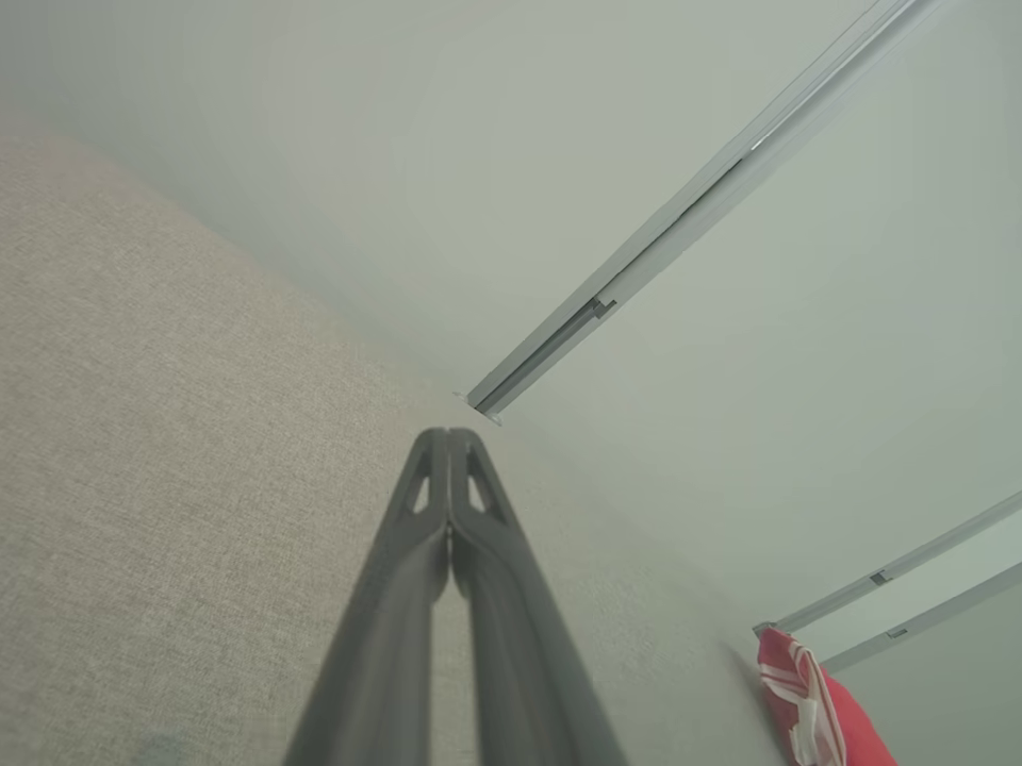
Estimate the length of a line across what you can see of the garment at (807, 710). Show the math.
Physical size ≈ 7.0 cm
Edges: (781, 727), (844, 688)
Size in pixels = sqrt((844 - 781)^2 + (727 - 688)^2) = 74 px
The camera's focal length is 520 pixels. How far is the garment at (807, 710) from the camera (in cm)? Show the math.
Distance from the camera = focal length * physical size / size in pixels = 520 * 7.0 / 74 = 49.2 cm
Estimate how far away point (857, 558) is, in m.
1.181
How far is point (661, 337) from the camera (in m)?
0.820
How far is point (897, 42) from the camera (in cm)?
60.7
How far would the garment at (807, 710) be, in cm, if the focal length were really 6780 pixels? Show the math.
Distance from the camera = focal length * physical size / size in pixels = 6780 * 7.0 / 74 = 641.4 cm
